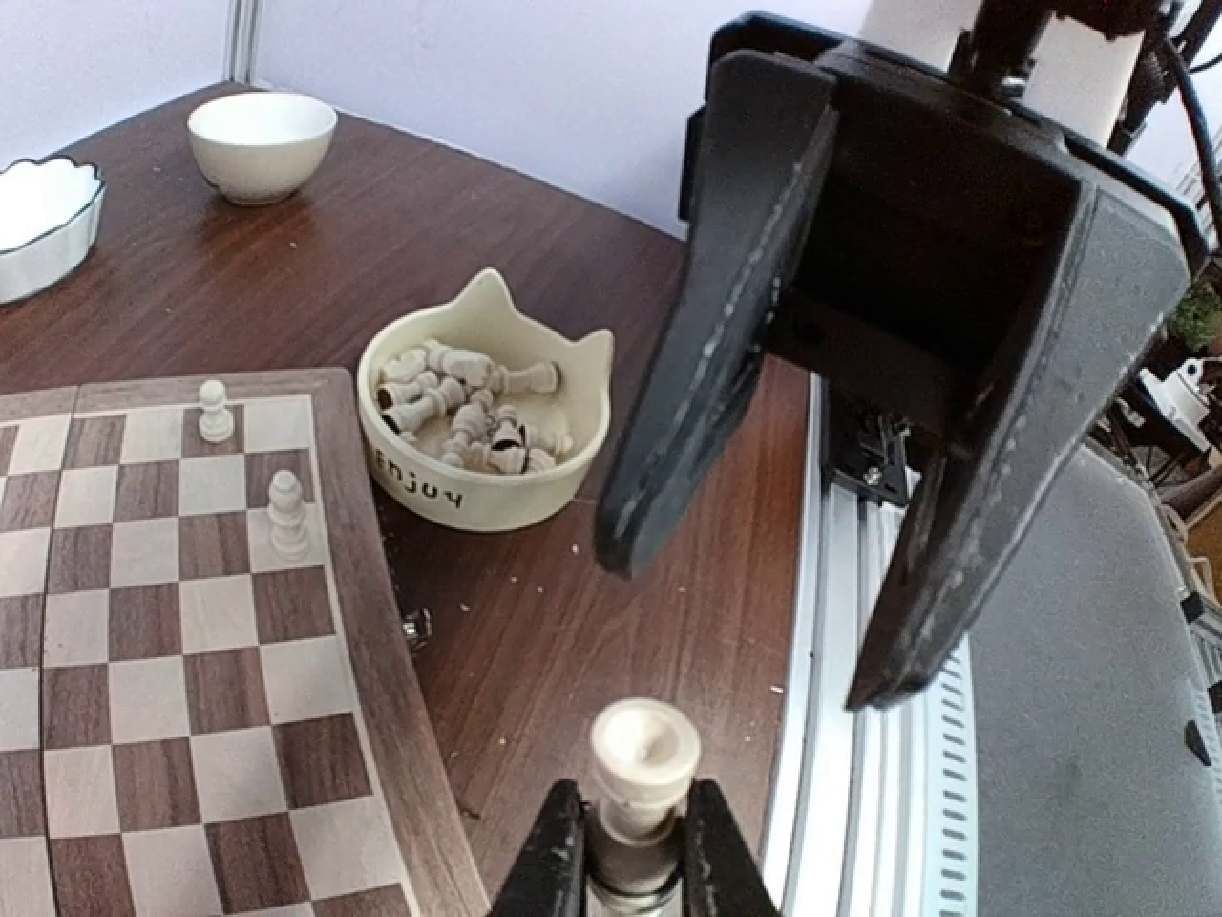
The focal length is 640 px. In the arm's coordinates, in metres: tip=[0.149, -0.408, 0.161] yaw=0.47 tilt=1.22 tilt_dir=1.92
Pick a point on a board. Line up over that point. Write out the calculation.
Board: pixel (218, 749)
Spot straight below the gripper: (635, 811)
Error right in the picture ≈ -0.104 m
Error up in the picture ≈ 0.026 m
Picture right, in the arm's axes = (cos(yaw), sin(yaw)) = (cos(0.47), sin(0.47)) = (0.892, 0.453)
Picture up, in the arm's axes = (-sin(yaw), cos(yaw)) = (-0.453, 0.892)
Move = error right × picture right + error up × picture up = -0.104 × (0.892, 0.453) + 0.026 × (-0.453, 0.892) = (-0.105, -0.024) m
Goal = tip + move = (0.149, -0.408) + (-0.105, -0.024) = (0.044, -0.432) m
Distance to move = √((-0.105)² + (-0.024)²) = 0.108 m
Already lined up (within 0.02 m)? 0.108 ≥ 0.02, so no
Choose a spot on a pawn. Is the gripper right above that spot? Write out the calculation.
Pawn: pixel (214, 415)
Spot straight below the gripper: (635, 811)
Error right in the picture ≈ -0.158 m
Error up in the picture ≈ 0.155 m
Picture right, in the arm's axes = (cos(yaw), sin(yaw)) = (cos(0.47), sin(0.47)) = (0.892, 0.453)
Picture up, in the arm's axes = (-sin(yaw), cos(yaw)) = (-0.453, 0.892)
Move = error right × picture right + error up × picture up = -0.158 × (0.892, 0.453) + 0.155 × (-0.453, 0.892) = (-0.211, 0.067) m
Goal = tip + move = (0.149, -0.408) + (-0.211, 0.067) = (-0.062, -0.341) m
Distance to move = √((-0.211)² + 0.067²) = 0.221 m
Lined up (within 0.02 m)? 0.221 ≥ 0.02, so no
